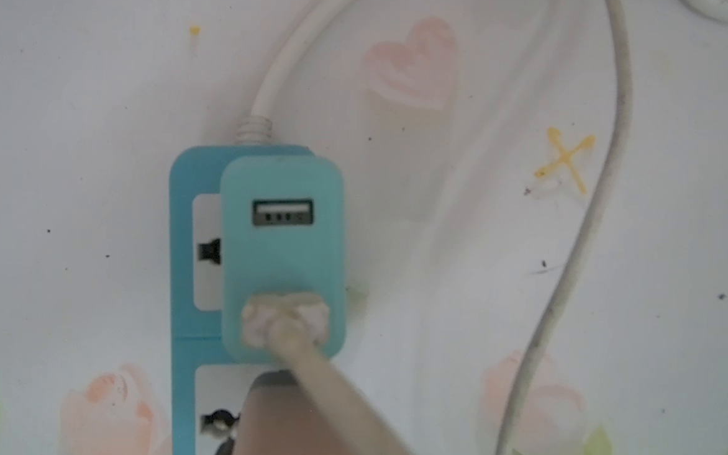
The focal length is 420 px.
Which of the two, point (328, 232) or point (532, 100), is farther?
point (532, 100)

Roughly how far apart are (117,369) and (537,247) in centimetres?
16.9

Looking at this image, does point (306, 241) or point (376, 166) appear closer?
point (306, 241)

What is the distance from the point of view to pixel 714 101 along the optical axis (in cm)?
18.6

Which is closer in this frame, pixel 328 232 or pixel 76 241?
pixel 328 232

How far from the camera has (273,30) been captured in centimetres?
15.8

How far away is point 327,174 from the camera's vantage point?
88 millimetres

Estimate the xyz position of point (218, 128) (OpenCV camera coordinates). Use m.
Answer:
(-0.057, -0.036, 0.155)

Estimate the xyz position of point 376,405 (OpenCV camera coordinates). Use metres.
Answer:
(0.004, 0.064, 0.166)

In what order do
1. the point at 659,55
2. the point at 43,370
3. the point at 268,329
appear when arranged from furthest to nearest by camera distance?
the point at 659,55
the point at 43,370
the point at 268,329

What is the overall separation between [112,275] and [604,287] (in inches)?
7.54

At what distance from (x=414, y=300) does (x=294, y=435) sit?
92 millimetres

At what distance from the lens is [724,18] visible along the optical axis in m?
0.18

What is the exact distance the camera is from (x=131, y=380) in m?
0.15

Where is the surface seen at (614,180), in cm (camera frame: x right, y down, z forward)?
(9.5, -1.7, 18.0)

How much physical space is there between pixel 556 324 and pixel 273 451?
0.14 metres

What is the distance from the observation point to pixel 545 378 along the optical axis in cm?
17.6

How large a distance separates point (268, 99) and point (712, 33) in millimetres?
175

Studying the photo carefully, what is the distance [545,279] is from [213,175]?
131 mm

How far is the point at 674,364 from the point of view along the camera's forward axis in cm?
18.4

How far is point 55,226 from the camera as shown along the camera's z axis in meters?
0.14

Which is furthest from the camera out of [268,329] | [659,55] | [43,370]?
[659,55]

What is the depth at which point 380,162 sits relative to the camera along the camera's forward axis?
165 mm
